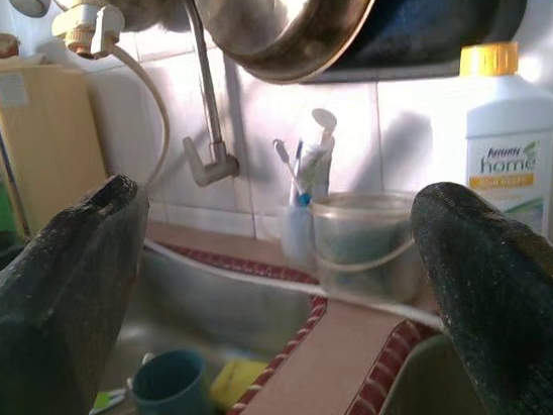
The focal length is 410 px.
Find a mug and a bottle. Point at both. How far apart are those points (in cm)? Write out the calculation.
Mug: at (188, 405), depth ~ 41.0 cm
Bottle: at (511, 114), depth ~ 29.9 cm
Gap across the image ~ 38.0 cm
Depth gap = 41.0 - 29.9 = 11.1 cm
Straight-line distance = sqrt(gap across the image**2 + depth gap**2) = sqrt(38.0**2 + 11.1**2) = 39.6 cm
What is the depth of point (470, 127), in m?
0.307
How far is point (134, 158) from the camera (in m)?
0.718
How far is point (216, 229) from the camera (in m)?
0.643
